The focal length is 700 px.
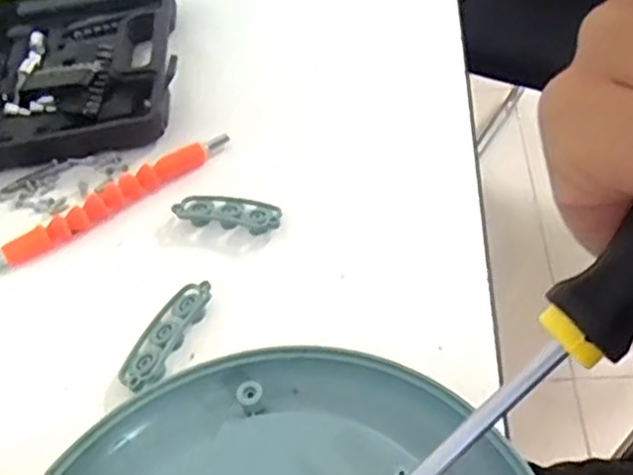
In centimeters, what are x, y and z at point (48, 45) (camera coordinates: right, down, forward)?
(-22.0, -15.9, 59.5)

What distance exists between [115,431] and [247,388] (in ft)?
0.22

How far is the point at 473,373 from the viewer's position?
35.8 centimetres

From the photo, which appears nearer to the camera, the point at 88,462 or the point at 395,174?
the point at 88,462

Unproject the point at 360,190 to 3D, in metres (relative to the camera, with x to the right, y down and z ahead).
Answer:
(0.028, -0.029, 0.440)

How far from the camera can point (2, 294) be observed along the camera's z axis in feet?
1.44

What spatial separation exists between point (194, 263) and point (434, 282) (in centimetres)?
14.7

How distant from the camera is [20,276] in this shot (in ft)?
1.46

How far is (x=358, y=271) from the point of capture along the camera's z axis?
15.90 inches

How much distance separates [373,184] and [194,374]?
16.2 cm

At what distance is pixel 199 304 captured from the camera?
0.40 m

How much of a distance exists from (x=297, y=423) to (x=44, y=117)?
12.86 inches

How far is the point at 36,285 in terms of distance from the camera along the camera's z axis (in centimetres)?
44.0

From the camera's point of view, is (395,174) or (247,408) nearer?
(247,408)

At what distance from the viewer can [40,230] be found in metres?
0.45

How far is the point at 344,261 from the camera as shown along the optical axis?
411 mm

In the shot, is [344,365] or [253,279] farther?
[253,279]

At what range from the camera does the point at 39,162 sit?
50.4cm

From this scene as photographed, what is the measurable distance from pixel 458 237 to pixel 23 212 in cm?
28.9

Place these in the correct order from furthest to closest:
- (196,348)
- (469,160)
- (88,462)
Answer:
(469,160) → (196,348) → (88,462)

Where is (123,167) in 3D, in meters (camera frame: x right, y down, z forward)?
(-0.133, -0.048, 0.496)

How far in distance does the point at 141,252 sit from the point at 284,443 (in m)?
0.17

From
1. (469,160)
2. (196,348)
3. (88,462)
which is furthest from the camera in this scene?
(469,160)
